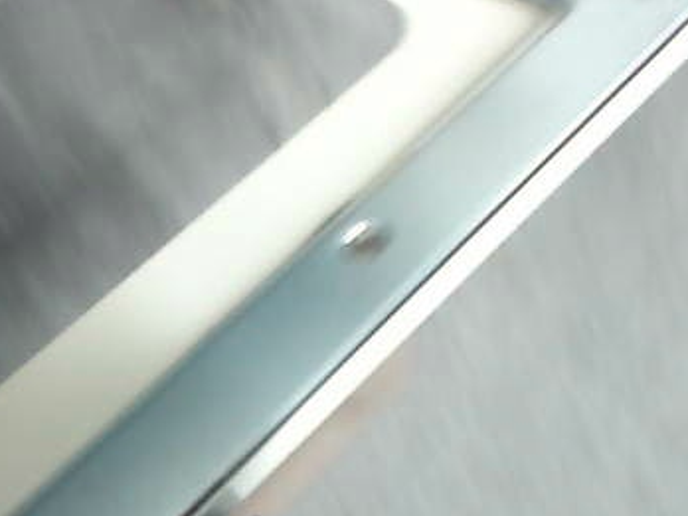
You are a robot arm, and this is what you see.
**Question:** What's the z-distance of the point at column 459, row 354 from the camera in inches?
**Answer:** 11.2 in.

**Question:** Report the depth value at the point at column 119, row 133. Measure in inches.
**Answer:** 10.3 in.

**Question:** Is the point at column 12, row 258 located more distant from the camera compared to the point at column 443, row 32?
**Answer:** Yes.

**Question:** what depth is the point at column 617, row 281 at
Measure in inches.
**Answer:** 12.4 in.

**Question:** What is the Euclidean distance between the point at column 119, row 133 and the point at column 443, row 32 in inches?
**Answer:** 4.2 in.

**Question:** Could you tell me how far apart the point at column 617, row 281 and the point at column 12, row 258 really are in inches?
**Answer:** 7.8 in.

